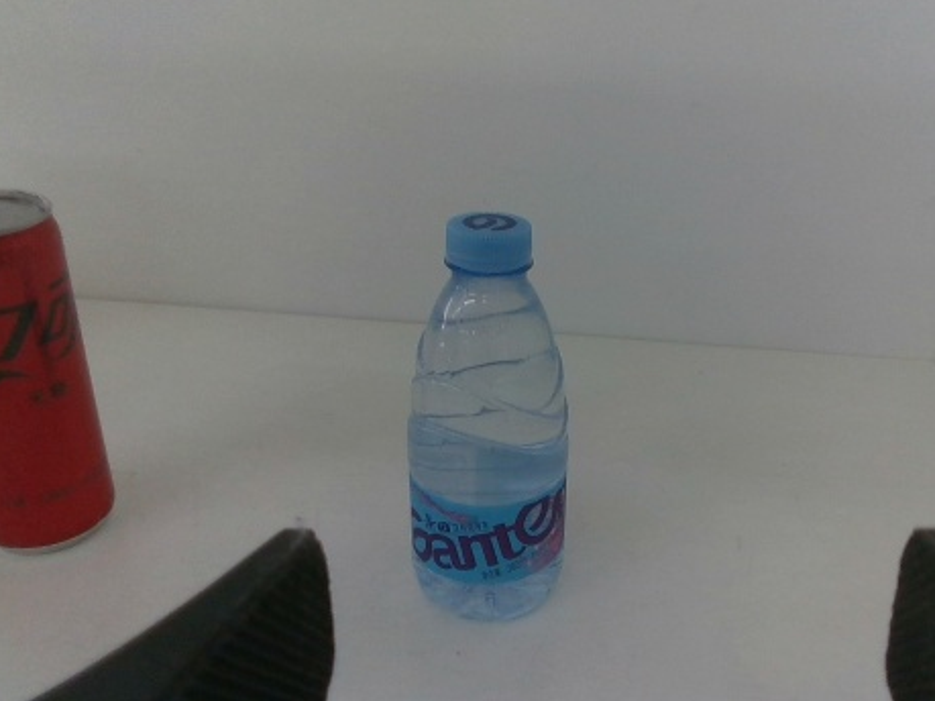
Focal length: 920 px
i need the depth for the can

Around 36.8 cm.

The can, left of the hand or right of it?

Left.

